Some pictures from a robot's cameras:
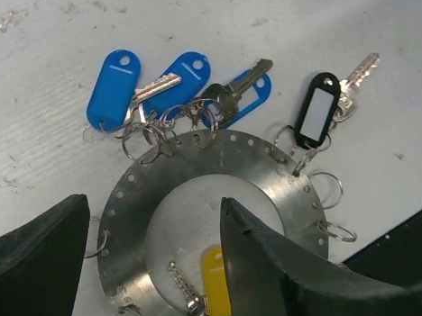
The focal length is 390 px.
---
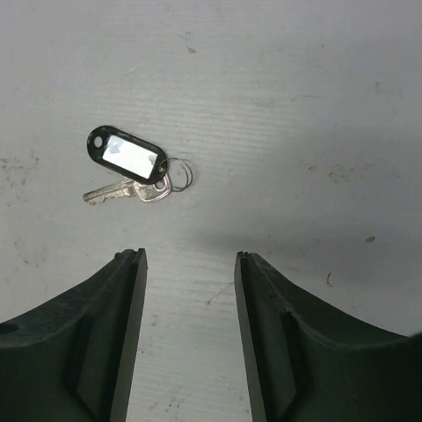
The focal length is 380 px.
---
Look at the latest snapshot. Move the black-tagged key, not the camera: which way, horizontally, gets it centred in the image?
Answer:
right
